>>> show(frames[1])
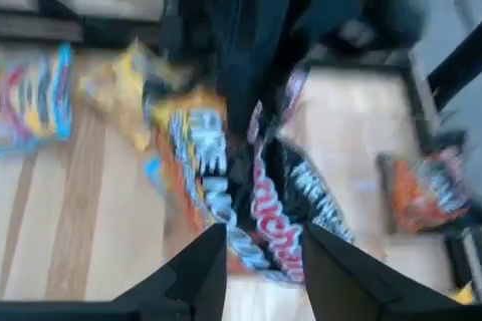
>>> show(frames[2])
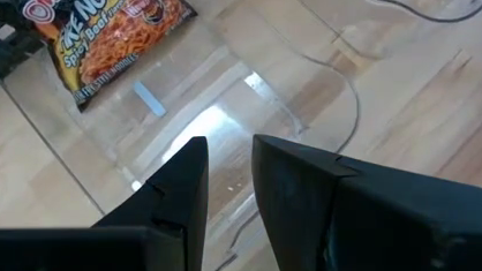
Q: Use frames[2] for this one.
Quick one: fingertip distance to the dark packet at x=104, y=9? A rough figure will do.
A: about 0.22 meters
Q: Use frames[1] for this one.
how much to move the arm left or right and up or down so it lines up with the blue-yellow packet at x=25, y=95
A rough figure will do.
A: left by 0.28 meters / up by 0.02 meters
